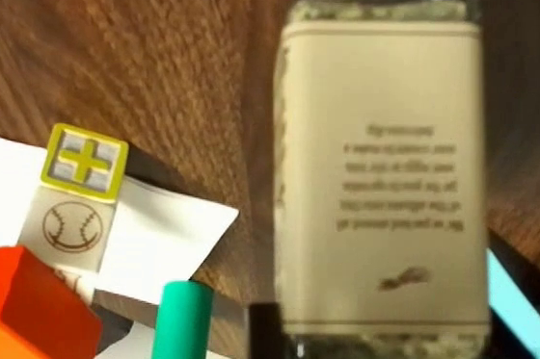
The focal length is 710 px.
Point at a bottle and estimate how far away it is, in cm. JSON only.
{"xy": [377, 84], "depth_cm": 14.2}
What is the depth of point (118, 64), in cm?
23.8
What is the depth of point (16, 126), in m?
0.279
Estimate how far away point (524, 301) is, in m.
0.302
